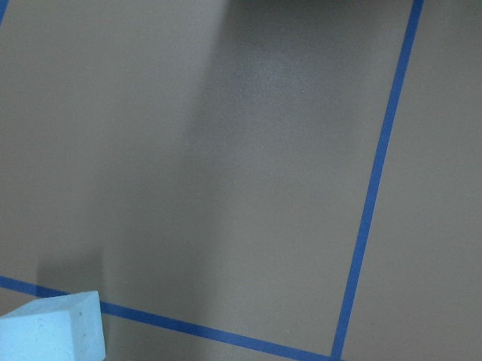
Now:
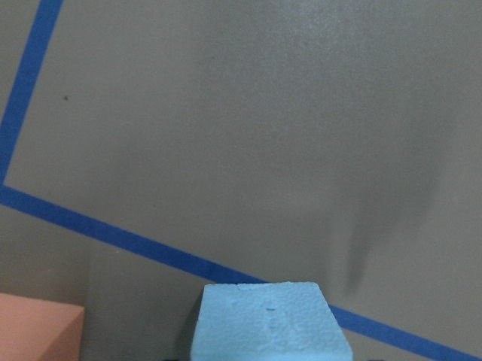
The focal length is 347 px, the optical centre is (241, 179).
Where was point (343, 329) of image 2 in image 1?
[119, 316]
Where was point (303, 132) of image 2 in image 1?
[81, 207]
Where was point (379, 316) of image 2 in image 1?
[139, 305]
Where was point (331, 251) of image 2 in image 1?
[105, 270]
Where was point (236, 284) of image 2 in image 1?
[50, 295]
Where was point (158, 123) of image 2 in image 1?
[5, 212]
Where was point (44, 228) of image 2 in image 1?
out of view
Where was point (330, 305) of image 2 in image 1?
[109, 302]
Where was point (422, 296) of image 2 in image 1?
[161, 290]
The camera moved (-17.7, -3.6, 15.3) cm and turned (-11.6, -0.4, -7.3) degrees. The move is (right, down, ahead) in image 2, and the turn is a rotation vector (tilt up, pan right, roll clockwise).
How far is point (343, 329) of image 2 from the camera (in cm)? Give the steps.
Match in image 1: (119, 316)
Lens distortion: small
Corrected for the turn = (119, 316) rotated by (11.6, 0.4, 7.3) degrees = (117, 225)
Disparity in x = 117 - 343 = -226 px
Pixels from centre = 117 - 241 = -124 px
Depth = (focal length × move right - pixels from centre × move ahead) / disparity = (347 × (-17.7) - (-124) × 15.3) / (-226) = (-6141.9 - (-1897.2)) / (-226) = -4244.7 / (-226) = 18.8 cm
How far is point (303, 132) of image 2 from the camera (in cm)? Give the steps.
Match in image 1: (81, 207)
Lens distortion: small
Corrected for the turn = (81, 207) rotated by (11.6, 0.4, 7.3) degrees = (85, 116)
Disparity in x = 85 - 303 = -218 px
Pixels from centre = 85 - 241 = -156 px
Depth = (focal length × move right - pixels from centre × move ahead) / disparity = (347 × (-17.7) - (-156) × 15.3) / (-218) = (-6141.9 - (-2386.8)) / (-218) = -3755.1 / (-218) = 17.2 cm
